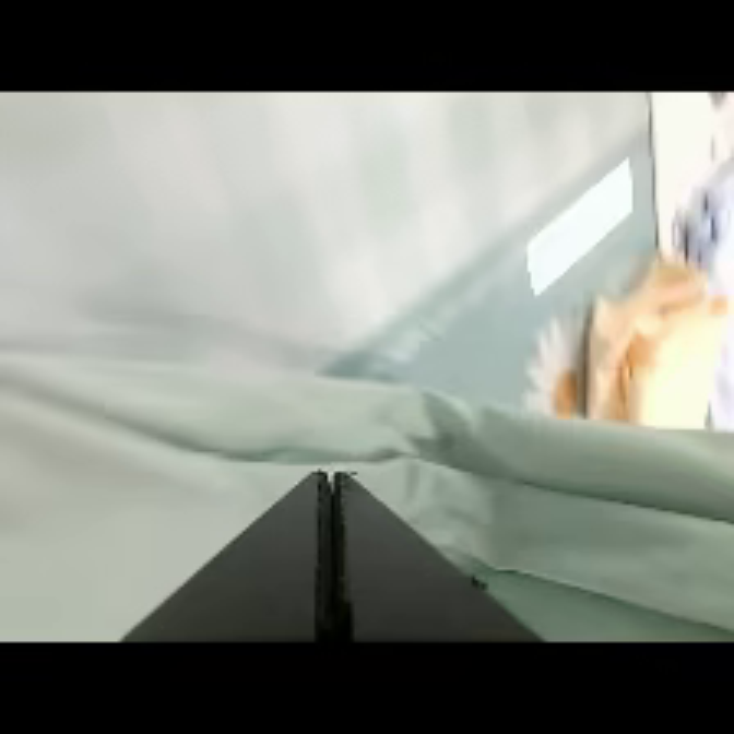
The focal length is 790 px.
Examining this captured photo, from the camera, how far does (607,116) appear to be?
0.530m

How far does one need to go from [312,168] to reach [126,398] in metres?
0.127

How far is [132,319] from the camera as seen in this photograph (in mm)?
282

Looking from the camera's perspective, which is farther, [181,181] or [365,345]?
[365,345]

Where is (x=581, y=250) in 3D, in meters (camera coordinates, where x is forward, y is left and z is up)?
(0.530, -0.161, 0.087)

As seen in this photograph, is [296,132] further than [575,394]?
No

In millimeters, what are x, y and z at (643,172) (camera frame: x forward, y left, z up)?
(587, -225, 155)

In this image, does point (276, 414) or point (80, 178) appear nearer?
point (80, 178)

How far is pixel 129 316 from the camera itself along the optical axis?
0.921 feet

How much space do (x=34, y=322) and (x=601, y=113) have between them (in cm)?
41.2

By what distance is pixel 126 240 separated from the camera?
0.900ft

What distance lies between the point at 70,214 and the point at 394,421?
0.660 ft

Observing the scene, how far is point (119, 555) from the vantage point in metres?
0.296

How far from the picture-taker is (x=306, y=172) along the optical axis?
13.08 inches

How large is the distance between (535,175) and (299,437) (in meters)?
0.233

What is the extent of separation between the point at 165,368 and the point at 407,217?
155 millimetres

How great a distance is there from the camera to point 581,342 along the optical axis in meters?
0.545

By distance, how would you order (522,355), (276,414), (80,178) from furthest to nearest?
(522,355)
(276,414)
(80,178)

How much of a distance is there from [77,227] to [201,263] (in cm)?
5.3

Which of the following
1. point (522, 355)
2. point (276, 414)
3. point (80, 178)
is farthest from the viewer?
point (522, 355)

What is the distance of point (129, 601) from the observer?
30.3 centimetres

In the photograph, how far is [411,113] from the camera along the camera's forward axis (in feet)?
1.239

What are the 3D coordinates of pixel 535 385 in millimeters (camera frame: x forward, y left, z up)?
(504, -124, -3)
